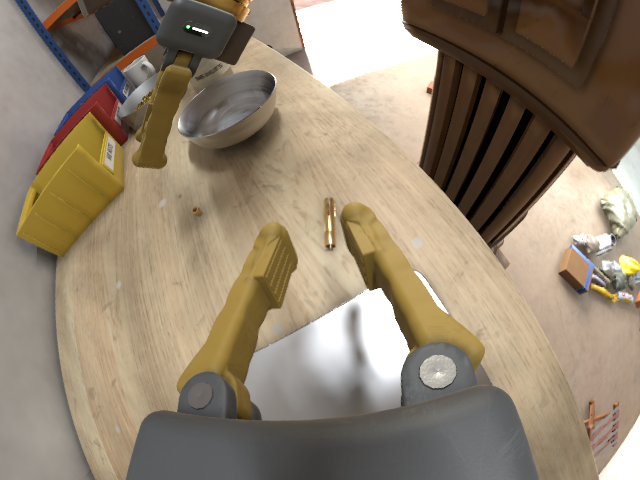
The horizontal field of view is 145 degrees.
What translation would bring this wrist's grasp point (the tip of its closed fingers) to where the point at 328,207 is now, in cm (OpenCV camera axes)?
(1.0, -3.1, 11.8)

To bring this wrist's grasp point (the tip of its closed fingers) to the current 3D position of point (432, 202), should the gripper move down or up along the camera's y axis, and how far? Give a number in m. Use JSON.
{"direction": "up", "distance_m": 0.036}

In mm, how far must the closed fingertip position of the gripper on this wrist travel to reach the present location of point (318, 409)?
137

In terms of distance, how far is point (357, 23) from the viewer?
2.119 m

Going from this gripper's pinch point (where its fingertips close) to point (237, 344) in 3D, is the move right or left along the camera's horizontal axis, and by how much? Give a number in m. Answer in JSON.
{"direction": "left", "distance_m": 0.028}

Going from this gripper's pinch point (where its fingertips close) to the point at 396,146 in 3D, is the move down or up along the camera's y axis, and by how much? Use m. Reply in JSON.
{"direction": "up", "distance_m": 0.108}

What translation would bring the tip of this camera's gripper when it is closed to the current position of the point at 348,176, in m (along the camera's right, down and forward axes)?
(0.032, -0.067, 0.131)

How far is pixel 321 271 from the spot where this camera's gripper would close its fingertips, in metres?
0.099

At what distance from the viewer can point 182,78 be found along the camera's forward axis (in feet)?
0.391

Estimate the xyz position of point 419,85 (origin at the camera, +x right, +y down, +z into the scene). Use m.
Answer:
(0.711, -1.104, 1.470)

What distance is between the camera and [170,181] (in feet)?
1.054

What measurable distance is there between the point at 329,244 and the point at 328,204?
0.044 metres

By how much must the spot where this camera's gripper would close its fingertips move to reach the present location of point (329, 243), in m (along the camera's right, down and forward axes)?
(0.010, 0.005, 0.092)

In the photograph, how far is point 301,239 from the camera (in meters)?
0.246

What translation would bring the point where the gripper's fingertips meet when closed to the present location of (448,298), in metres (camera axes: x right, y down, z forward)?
(0.115, 0.054, 0.063)

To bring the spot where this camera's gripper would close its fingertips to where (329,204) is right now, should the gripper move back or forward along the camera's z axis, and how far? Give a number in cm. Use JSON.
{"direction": "forward", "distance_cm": 10.8}

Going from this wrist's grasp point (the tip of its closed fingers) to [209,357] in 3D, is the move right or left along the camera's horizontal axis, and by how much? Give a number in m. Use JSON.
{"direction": "left", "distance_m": 0.036}

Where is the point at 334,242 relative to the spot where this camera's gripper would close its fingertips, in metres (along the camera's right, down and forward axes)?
(0.014, 0.004, 0.094)
